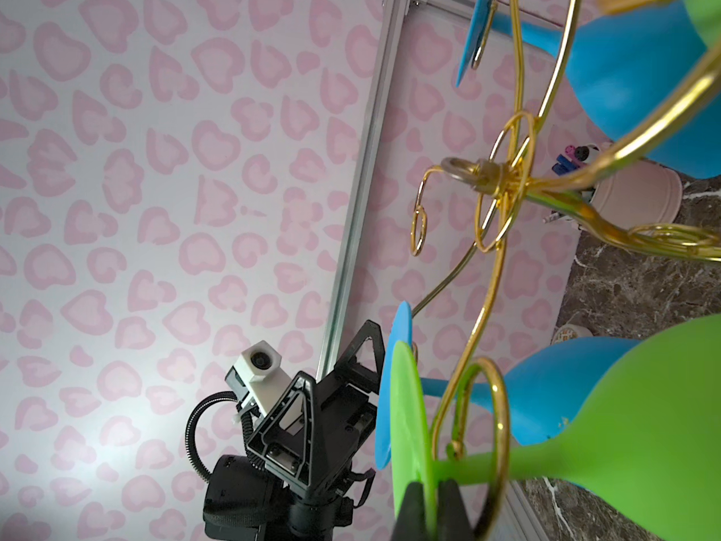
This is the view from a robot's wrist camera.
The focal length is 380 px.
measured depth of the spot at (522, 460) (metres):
0.106
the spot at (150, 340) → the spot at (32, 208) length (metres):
0.250
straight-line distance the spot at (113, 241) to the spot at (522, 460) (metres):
0.748
